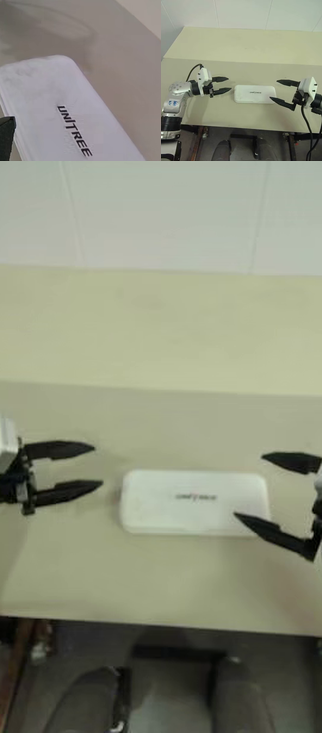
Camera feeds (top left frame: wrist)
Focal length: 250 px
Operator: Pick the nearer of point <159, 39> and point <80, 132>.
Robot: Point <80, 132> is in front.
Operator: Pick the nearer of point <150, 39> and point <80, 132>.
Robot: Point <80, 132> is in front.
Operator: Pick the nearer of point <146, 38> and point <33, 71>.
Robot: Point <33, 71> is in front.
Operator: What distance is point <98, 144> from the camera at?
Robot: Somewhere near 20.0 centimeters.
